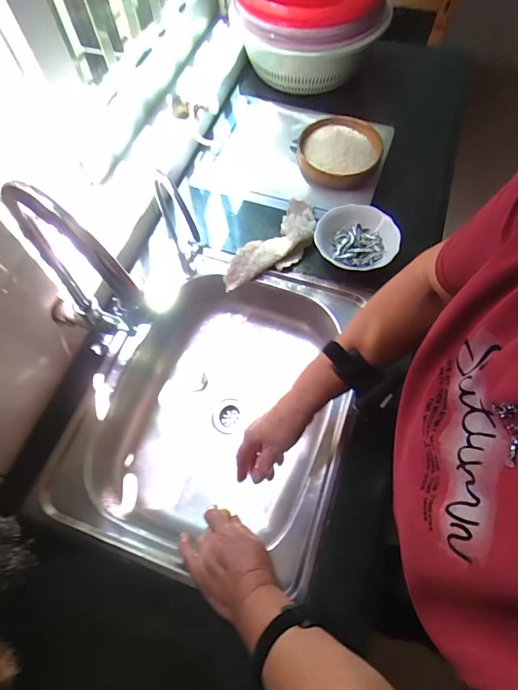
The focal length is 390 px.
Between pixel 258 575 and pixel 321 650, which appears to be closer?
pixel 321 650

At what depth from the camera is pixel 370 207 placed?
667 mm

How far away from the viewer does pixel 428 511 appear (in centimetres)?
28.1

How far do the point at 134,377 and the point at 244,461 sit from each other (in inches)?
11.30

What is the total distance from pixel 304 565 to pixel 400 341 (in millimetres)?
300

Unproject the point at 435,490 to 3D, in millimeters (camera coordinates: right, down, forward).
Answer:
(127, 105, 283)

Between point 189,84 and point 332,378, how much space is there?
2.680 feet

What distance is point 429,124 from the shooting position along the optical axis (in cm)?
156.3

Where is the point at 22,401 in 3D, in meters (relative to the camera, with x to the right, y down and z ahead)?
(-0.337, 0.081, 0.560)

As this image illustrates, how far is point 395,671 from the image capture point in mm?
453

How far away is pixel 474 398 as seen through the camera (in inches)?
10.86

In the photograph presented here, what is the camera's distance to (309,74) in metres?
0.790

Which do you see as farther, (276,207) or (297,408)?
(276,207)

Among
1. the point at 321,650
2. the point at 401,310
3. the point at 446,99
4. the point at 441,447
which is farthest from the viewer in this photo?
the point at 446,99

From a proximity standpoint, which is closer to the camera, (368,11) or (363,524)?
(363,524)

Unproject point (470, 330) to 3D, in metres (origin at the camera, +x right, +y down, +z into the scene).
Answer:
(0.163, -0.011, 0.303)

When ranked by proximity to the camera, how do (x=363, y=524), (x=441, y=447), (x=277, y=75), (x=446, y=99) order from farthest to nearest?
(x=446, y=99), (x=277, y=75), (x=363, y=524), (x=441, y=447)

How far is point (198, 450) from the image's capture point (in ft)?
2.266

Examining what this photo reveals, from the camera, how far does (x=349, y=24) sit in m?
0.738

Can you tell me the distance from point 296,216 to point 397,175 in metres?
1.219

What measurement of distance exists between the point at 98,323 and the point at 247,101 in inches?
24.03

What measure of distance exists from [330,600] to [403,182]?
168.0 cm

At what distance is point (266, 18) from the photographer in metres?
0.739
